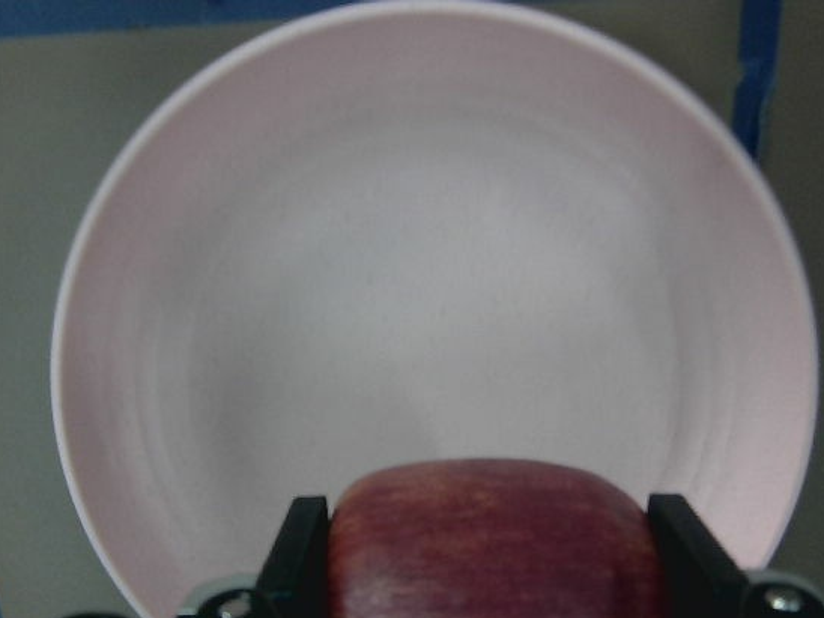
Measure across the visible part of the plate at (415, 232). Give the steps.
Physical size ≈ 18.3 cm
Opposite edges: (55, 335), (798, 261)
Size in the image = sqrt((798 - 55)^2 + (335 - 261)^2) = 747 px
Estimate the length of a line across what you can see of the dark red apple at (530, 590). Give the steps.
Physical size ≈ 6.0 cm
Opposite edges: (330, 590), (663, 590)
Size in the image = 663 - 330 = 333 px
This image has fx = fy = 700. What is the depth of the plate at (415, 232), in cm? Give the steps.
Distance = focal length * physical size / size in the image = 700 * 18.3 / 747 = 17.1 cm
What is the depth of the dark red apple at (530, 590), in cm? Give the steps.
Distance = focal length * physical size / size in the image = 700 * 6.0 / 333 = 12.6 cm
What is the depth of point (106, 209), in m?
0.169
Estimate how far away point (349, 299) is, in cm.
19.6
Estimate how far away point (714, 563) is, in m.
0.119
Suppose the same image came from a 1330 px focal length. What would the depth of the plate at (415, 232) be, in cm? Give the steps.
Distance = focal length * physical size / size in the image = 1330 * 18.3 / 747 = 32.6 cm
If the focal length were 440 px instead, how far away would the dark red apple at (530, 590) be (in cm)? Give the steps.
Distance = focal length * physical size / size in the image = 440 * 6.0 / 333 = 7.9 cm
